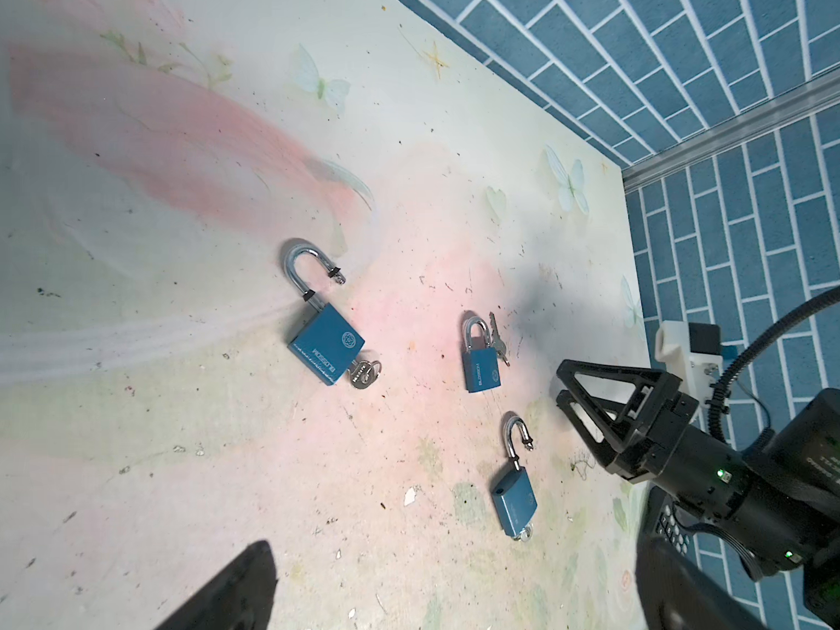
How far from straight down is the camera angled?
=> 40 degrees
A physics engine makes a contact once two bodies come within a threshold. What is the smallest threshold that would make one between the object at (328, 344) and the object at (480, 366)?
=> 10.6 cm
